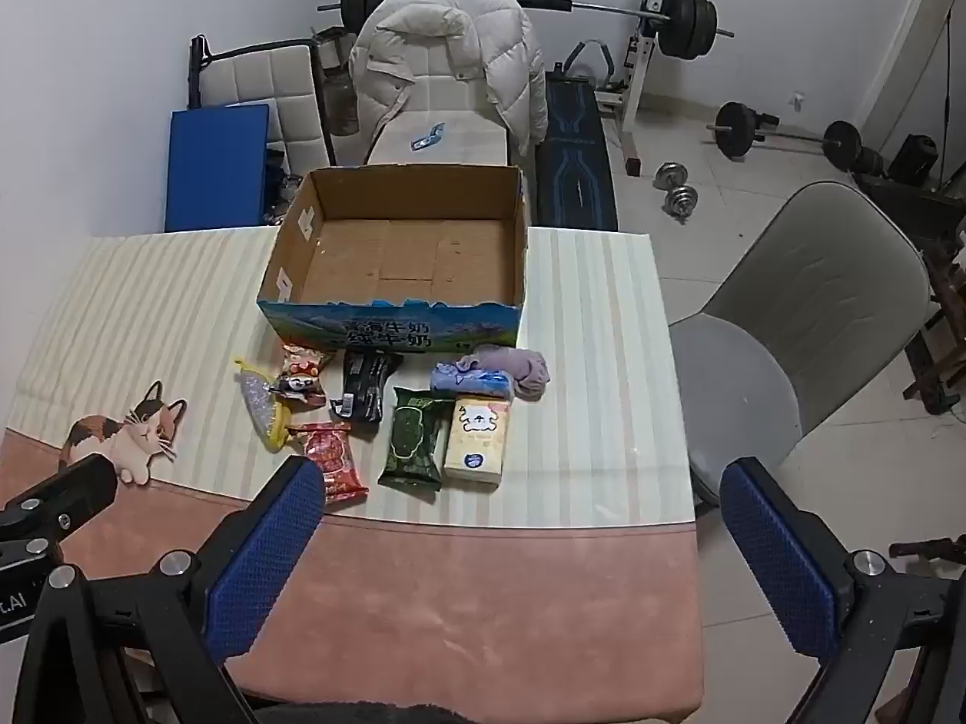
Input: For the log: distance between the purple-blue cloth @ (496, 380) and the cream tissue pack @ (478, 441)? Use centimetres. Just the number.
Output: 7.3
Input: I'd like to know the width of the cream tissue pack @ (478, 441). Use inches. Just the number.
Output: 2.5
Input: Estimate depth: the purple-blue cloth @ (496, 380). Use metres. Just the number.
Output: 0.533
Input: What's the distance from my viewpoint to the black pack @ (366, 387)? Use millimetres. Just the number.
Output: 552
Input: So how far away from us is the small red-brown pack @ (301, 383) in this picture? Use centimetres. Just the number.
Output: 53.0
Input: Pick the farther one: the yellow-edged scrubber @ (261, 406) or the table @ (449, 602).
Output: yellow-edged scrubber
